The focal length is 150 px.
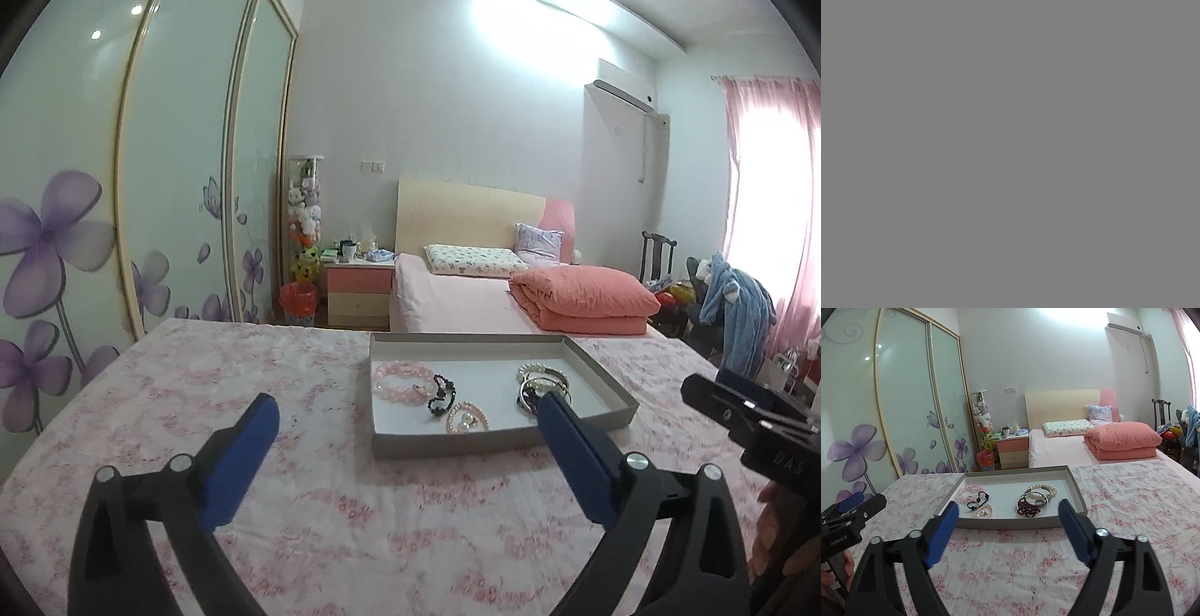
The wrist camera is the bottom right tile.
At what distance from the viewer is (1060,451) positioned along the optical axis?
1.413m

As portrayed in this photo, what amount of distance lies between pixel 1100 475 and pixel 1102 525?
0.206 m

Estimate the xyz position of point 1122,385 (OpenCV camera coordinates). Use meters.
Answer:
(1.840, -1.237, 1.794)

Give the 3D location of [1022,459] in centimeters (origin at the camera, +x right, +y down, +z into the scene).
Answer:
(16.4, -3.5, 215.5)

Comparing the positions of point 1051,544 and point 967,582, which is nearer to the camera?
point 967,582

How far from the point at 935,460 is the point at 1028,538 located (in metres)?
1.451

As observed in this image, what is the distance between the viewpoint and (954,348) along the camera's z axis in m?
1.741

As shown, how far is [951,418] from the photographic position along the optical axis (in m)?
1.764

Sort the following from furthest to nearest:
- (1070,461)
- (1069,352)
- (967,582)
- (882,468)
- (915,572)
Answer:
1. (1069,352)
2. (1070,461)
3. (882,468)
4. (967,582)
5. (915,572)

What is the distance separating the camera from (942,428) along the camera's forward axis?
62.63 inches

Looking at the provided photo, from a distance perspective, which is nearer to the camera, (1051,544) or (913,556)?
(913,556)

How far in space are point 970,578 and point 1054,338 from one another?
8.677ft

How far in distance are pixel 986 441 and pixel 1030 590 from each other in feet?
7.136

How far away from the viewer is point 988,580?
0.610 feet

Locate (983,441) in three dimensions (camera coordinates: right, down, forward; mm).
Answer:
(-390, -302, 2267)

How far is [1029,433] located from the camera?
216.4cm

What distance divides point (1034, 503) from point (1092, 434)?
1197 mm

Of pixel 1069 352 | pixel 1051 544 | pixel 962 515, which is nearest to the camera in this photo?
pixel 1051 544

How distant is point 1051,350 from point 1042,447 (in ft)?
5.082

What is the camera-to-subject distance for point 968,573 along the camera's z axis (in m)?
0.197

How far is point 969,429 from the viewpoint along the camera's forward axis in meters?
2.284

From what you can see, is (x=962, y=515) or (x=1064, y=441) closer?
(x=962, y=515)

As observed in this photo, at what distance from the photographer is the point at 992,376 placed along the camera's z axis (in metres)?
2.083
